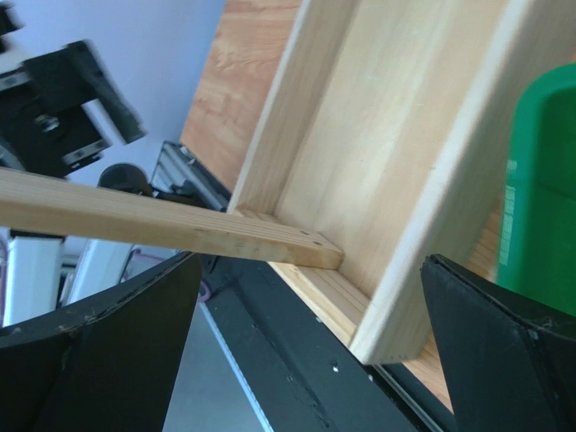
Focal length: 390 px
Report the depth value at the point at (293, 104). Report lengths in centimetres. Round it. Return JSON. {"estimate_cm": 39}
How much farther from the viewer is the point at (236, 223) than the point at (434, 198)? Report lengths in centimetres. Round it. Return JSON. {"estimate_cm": 8}
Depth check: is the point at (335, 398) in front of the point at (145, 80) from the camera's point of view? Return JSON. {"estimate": true}
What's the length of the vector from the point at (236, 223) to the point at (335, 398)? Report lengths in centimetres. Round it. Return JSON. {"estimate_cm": 16}
